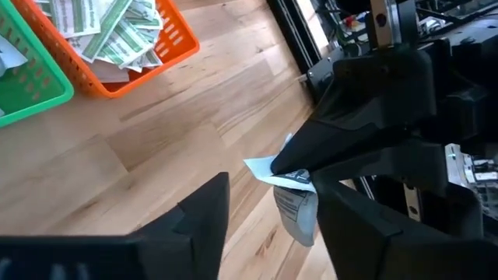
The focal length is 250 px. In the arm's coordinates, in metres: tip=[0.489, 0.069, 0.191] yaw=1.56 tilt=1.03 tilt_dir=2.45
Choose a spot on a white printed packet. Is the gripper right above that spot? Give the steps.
White printed packet: at (296, 209)
Spot straight below the gripper: (274, 185)
Gap right in the picture ≈ 0.009 m
Gap up in the picture ≈ -0.009 m
Picture right, in the arm's axes = (cos(yaw), sin(yaw)) = (cos(1.56), sin(1.56)) = (0.011, 1.000)
Picture up, in the arm's axes = (-sin(yaw), cos(yaw)) = (-1.000, 0.011)
Move = gap right × picture right + gap up × picture up = 0.009 × (0.011, 1.000) + (-0.009) × (-1.000, 0.011) = (0.009, 0.009) m
Goal = tip + move = (0.489, 0.069) + (0.009, 0.009) = (0.498, 0.078) m
Length of the move = √(0.009² + 0.009²) = 0.013 m
Lined up (within 0.02 m)? 0.013 < 0.02, so yes
